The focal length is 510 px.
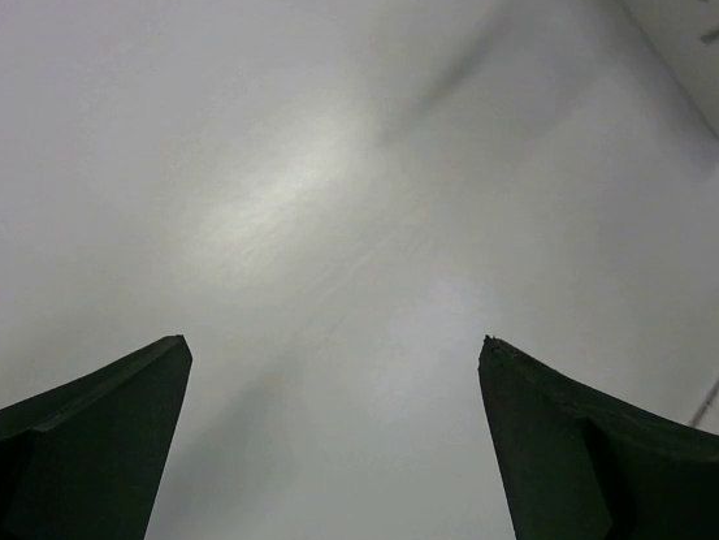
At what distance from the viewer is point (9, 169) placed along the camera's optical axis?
0.269m

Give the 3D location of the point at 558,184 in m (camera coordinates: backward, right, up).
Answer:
(-0.398, 0.154, 0.066)

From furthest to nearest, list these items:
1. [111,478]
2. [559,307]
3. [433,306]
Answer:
[559,307] > [433,306] > [111,478]

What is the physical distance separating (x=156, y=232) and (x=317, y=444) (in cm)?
16.3

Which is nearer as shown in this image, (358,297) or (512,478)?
(512,478)

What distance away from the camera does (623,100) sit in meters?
0.426

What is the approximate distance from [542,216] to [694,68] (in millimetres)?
190

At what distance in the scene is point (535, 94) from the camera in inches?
15.52

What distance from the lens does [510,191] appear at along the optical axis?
381 millimetres

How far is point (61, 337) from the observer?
10.75 inches

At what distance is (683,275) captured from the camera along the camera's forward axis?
0.441 metres

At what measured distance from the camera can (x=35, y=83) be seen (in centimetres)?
27.6

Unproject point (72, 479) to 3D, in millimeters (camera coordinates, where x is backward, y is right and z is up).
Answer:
(-88, -51, -37)

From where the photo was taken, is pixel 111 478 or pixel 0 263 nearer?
pixel 111 478

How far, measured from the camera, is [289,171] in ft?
1.059

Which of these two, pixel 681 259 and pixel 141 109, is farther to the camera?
pixel 681 259

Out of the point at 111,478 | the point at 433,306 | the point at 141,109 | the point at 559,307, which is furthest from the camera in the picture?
the point at 559,307

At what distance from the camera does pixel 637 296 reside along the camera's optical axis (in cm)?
42.1

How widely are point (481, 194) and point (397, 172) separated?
0.223ft

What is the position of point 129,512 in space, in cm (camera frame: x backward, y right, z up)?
(-10.9, -5.1, -5.3)

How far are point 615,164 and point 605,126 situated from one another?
32 millimetres

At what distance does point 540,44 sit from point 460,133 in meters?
0.106

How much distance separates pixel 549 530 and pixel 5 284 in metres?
0.284
